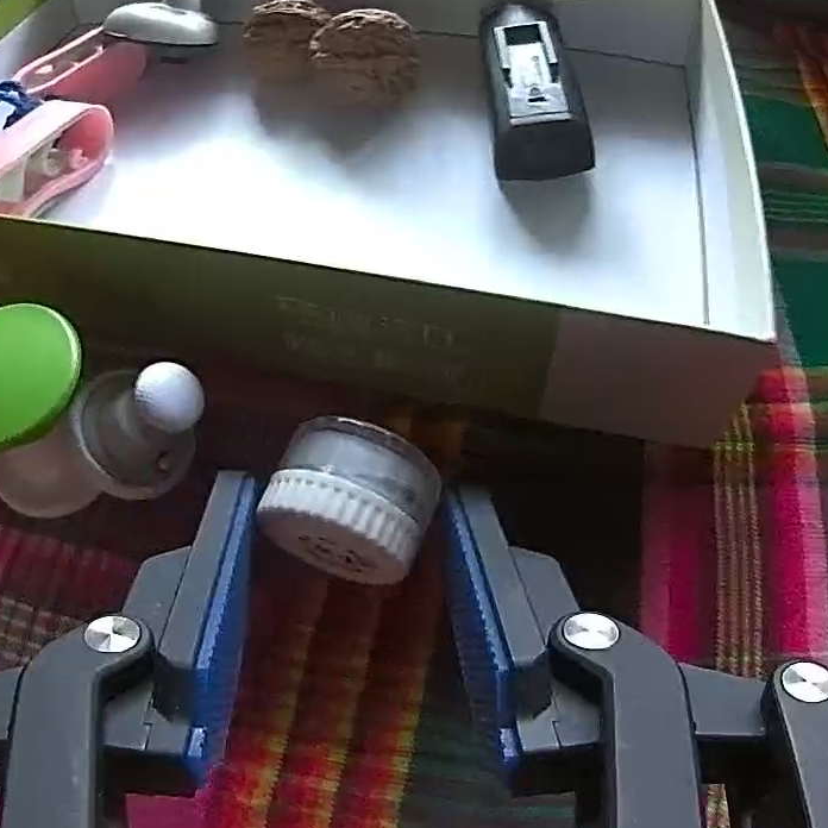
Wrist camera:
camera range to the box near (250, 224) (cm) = 19
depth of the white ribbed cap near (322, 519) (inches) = 4
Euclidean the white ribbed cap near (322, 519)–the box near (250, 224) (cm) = 10
